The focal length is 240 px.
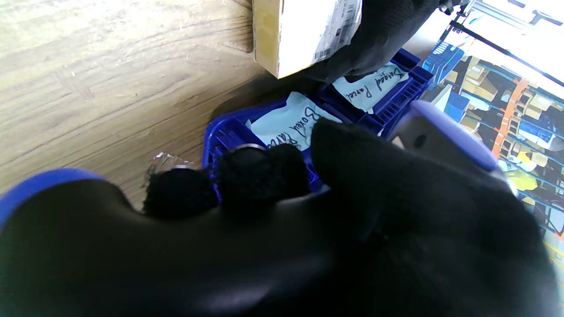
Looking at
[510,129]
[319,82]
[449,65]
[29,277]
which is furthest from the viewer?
[449,65]

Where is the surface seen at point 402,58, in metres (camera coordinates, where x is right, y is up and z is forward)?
(0.222, 0.185, 0.456)

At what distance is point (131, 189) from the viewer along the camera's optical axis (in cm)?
28.5

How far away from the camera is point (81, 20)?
0.500 ft

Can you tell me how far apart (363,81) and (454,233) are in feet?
1.40

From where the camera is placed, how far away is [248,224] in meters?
0.07

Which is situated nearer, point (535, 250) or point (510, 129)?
point (535, 250)

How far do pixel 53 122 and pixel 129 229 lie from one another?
183 millimetres

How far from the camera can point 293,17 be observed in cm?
22.0

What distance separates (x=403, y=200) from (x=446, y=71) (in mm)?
1224

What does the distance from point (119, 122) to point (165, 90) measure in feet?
0.17

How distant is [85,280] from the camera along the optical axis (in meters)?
0.05

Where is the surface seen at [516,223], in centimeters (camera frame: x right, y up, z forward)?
(6.5, -1.9, 6.7)

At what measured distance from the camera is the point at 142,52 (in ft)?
0.63

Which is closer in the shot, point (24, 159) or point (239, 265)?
point (239, 265)

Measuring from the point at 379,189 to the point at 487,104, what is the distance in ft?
3.77

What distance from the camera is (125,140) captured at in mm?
235

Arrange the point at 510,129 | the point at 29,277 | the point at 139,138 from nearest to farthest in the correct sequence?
the point at 29,277 → the point at 139,138 → the point at 510,129

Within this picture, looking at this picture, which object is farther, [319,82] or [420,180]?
[319,82]

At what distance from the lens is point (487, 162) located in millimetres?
95

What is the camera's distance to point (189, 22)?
0.671ft

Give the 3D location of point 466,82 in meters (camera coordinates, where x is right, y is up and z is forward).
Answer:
(0.764, 0.308, 1.010)

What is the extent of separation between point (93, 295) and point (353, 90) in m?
0.45
